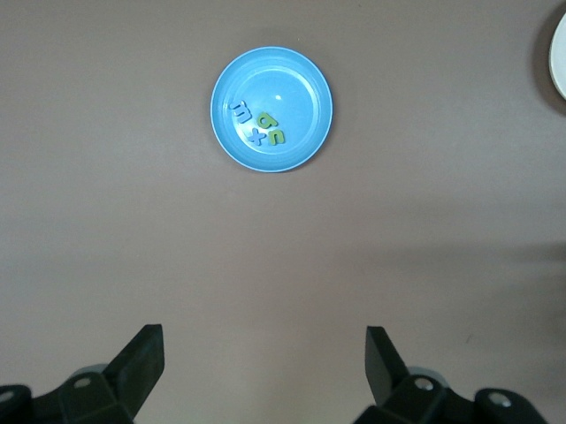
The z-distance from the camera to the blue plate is 57.3cm.
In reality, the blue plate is 19.9cm wide.
